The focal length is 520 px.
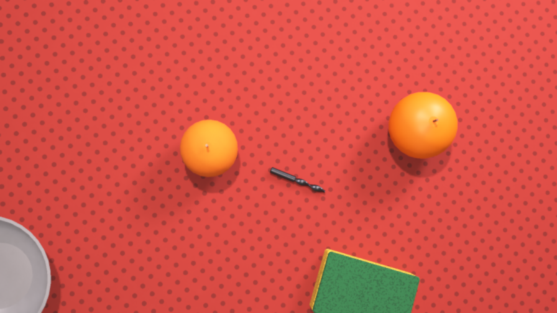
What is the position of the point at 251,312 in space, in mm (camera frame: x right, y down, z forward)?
(-29, 170, 562)

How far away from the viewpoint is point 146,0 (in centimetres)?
57.7

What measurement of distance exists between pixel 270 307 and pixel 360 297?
0.325 ft

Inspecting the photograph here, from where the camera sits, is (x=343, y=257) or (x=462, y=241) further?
(x=462, y=241)

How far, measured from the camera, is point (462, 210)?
0.587m

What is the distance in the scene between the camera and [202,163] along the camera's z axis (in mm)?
518

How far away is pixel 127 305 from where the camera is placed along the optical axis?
55.4 centimetres

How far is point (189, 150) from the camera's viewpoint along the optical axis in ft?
1.702

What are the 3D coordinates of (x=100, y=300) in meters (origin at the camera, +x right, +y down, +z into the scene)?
(-0.190, 0.154, 0.552)

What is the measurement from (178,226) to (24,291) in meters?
0.172

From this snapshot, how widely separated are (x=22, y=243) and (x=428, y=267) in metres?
0.439

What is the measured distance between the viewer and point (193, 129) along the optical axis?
52.5cm

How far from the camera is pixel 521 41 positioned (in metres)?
0.605

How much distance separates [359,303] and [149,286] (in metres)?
0.224

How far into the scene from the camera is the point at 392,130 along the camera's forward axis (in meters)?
0.547

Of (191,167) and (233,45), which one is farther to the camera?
(233,45)

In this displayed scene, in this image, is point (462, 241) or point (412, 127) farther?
point (462, 241)

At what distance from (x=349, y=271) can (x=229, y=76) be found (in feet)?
0.823

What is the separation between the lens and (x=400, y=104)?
54.5 centimetres

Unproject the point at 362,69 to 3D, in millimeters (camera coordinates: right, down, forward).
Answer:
(95, -99, 589)

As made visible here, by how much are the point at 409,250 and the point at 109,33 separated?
413mm
